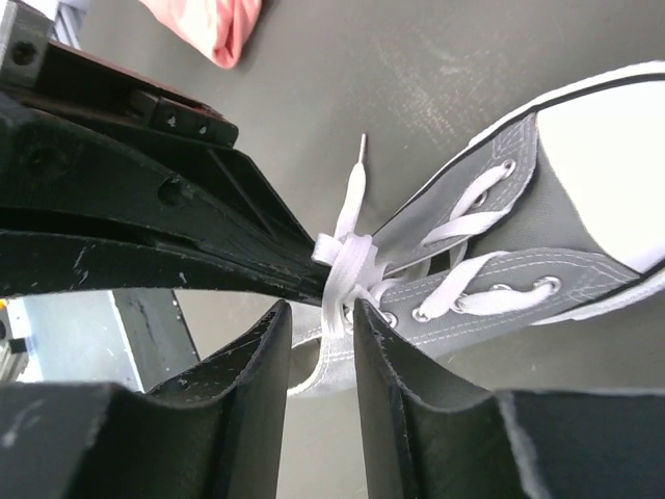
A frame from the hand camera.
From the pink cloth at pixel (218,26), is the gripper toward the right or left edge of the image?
right
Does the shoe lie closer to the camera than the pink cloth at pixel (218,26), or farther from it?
closer
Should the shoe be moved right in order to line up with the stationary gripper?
No
